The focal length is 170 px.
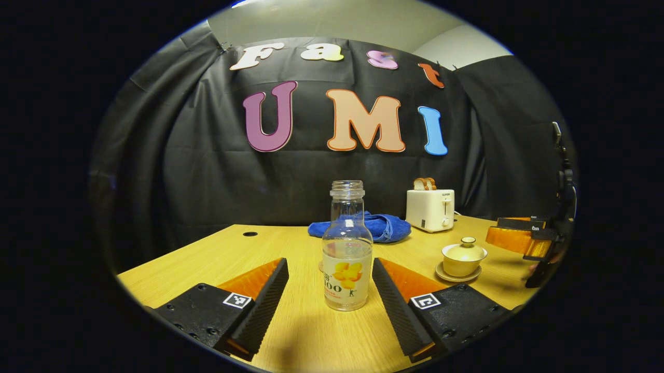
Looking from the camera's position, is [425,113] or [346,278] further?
[425,113]

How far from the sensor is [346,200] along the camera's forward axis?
174 millimetres

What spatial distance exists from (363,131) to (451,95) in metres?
0.708

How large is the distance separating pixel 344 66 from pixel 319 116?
14.58 inches

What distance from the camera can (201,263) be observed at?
0.238m

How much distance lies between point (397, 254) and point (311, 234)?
27.5cm

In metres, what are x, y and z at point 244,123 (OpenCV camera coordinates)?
(-0.366, -0.318, 0.571)

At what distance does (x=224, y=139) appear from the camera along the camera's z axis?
559mm

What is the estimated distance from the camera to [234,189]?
588 millimetres

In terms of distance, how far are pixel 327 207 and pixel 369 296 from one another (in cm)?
46.9

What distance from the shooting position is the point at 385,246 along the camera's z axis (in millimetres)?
399

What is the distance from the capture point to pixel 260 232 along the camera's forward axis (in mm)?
538

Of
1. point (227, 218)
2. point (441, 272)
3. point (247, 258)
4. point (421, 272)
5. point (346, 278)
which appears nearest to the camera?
point (346, 278)

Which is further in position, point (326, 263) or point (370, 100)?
point (370, 100)

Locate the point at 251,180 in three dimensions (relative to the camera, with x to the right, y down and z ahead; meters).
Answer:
(-0.318, -0.046, 0.600)

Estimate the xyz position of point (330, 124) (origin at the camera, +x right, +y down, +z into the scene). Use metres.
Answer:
(-0.007, -0.298, 0.605)

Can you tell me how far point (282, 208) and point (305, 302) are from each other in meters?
0.486

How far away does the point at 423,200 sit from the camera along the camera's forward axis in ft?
1.702

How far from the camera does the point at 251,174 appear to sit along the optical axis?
1.960ft

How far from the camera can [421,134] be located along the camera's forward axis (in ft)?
2.134

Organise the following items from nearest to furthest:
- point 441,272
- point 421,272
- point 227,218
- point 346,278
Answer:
1. point 346,278
2. point 441,272
3. point 421,272
4. point 227,218

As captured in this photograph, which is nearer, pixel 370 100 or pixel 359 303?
pixel 359 303

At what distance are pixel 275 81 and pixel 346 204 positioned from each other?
75.2 cm
